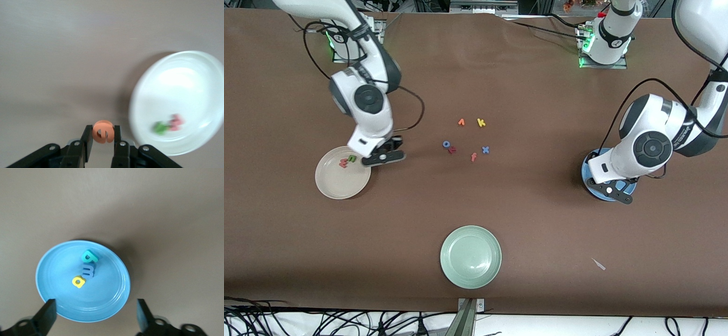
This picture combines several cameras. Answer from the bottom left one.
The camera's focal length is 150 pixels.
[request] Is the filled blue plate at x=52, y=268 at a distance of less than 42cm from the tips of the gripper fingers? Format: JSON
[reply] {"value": true}
